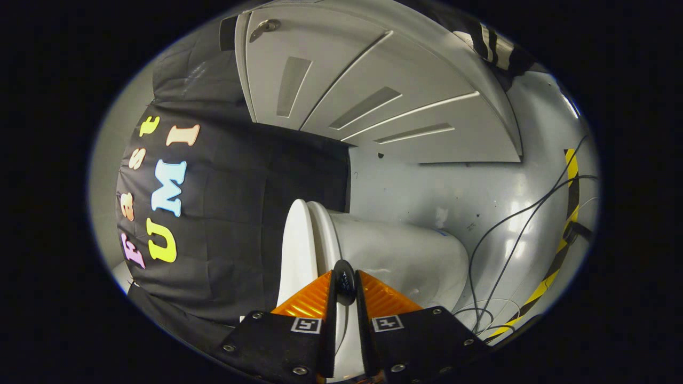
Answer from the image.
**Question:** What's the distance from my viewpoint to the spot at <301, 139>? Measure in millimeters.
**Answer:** Roughly 978 mm.

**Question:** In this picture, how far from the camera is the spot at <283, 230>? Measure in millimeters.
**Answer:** I'd say 884 mm.

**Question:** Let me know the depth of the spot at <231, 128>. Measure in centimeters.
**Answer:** About 77 cm from the camera.

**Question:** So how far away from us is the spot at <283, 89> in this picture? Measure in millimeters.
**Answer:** Depth: 170 mm.

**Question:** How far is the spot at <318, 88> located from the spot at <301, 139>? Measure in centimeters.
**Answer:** 89 cm

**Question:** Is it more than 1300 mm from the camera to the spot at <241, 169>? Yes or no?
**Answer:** No.

